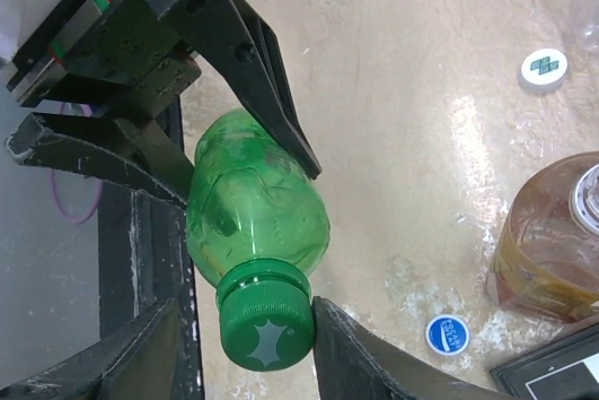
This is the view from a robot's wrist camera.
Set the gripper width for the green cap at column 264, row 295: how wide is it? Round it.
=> Around 3 cm
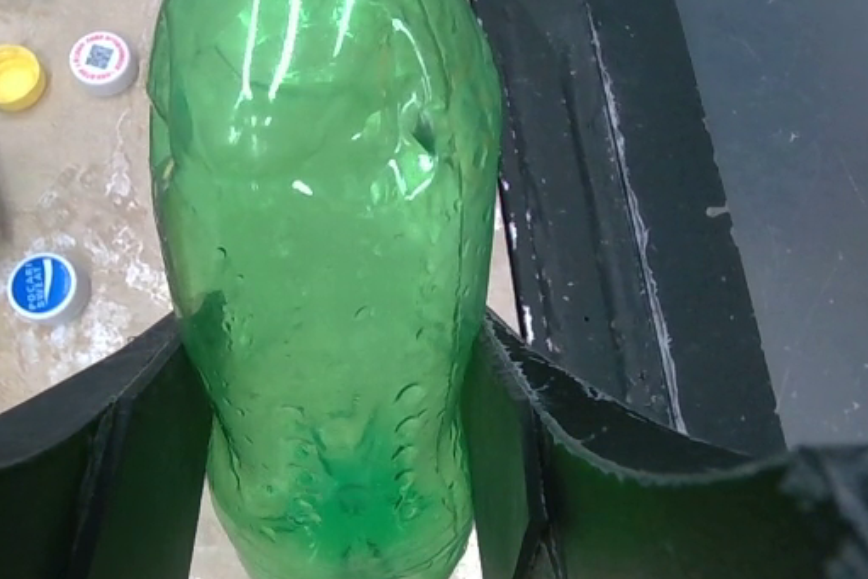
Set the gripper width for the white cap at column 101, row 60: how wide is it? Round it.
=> Around 3 cm
